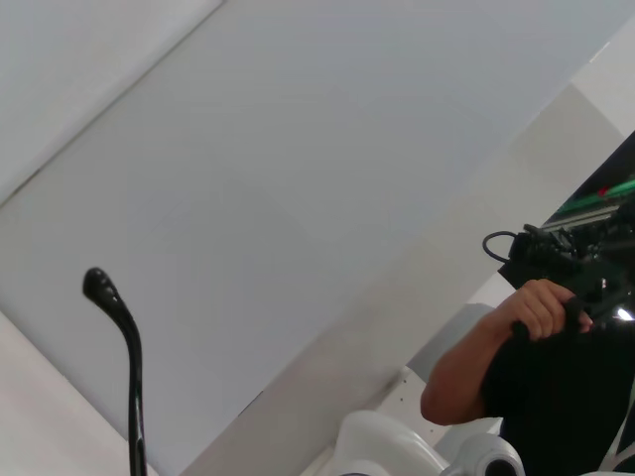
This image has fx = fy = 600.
the surface at (165, 408) depth from viewpoint = 67.3 centimeters
dist the surface at (200, 192) to the surface at (497, 45) = 38.7 centimeters
spatial distance the surface at (165, 408) to the surface at (261, 258) = 19.6 centimeters
real distance the surface at (56, 177) to the surface at (189, 17) = 23.2 centimeters
